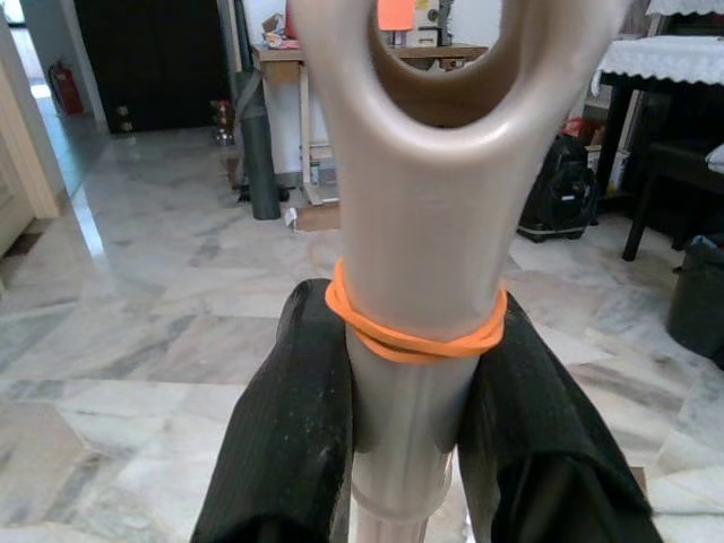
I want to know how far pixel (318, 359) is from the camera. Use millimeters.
71 mm
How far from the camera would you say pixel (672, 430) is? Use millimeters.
1093 mm
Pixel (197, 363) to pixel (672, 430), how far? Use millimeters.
1216 mm
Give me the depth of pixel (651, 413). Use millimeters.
1138 mm
